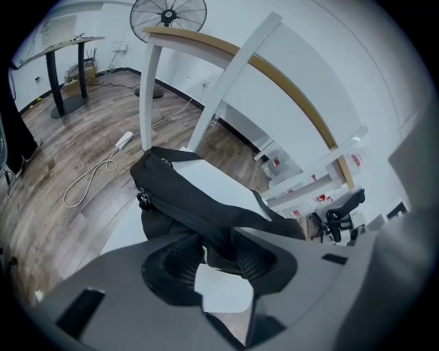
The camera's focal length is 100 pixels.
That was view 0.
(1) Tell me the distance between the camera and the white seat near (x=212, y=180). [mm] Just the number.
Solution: 324
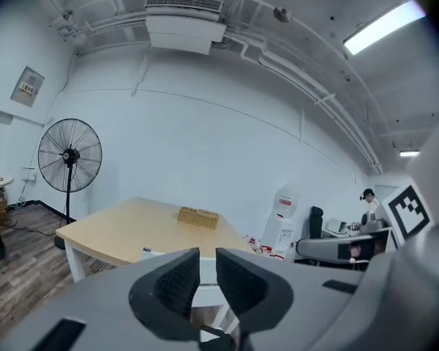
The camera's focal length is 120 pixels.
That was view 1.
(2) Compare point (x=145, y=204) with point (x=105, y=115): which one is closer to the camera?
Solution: point (x=145, y=204)
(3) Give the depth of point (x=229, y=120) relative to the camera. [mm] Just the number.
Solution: 1725
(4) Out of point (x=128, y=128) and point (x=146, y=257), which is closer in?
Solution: point (x=146, y=257)
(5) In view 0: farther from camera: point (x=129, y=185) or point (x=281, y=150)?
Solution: point (x=281, y=150)
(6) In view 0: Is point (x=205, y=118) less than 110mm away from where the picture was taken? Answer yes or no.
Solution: No
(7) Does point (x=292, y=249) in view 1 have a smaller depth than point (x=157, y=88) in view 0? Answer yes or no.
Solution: No
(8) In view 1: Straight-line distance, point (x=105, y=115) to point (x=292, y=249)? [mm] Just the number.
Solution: 3672
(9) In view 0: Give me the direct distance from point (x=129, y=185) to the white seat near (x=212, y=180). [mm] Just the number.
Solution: 638
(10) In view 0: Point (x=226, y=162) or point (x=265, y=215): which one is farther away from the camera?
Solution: point (x=226, y=162)
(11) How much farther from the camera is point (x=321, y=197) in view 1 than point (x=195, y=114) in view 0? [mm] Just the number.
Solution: 779
